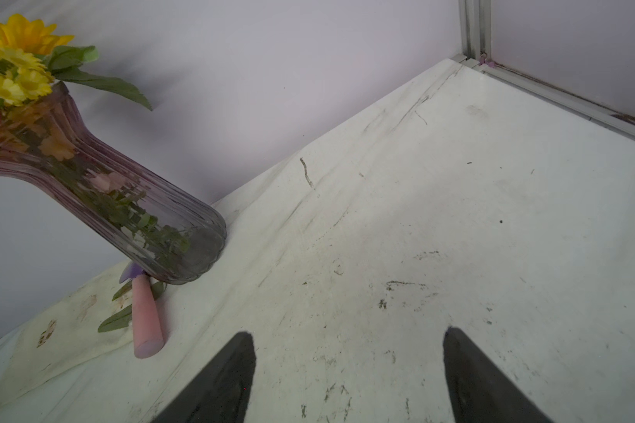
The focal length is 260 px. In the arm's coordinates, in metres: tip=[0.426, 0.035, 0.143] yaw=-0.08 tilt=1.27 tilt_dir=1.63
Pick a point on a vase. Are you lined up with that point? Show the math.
Vase: at (164, 228)
Where the gripper would land if it went straight down: (418, 399)
Gap right in the picture ≈ -0.235 m
Gap up in the picture ≈ 0.149 m
Picture right, in the arm's axes = (cos(yaw), sin(yaw)) = (cos(-0.08), sin(-0.08)) = (0.997, -0.080)
Picture up, in the arm's axes = (-sin(yaw), cos(yaw)) = (0.080, 0.997)
Move = gap right · picture right + gap up · picture up = -0.235 · (0.997, -0.080) + 0.149 · (0.080, 0.997) = (-0.222, 0.167) m
Goal = tip + move = (0.426, 0.035) + (-0.222, 0.167) = (0.204, 0.202) m
Length of the move = √((-0.222)² + 0.167²) = 0.278 m
Lined up (within 0.02 m)? 0.278 ≥ 0.02, so no
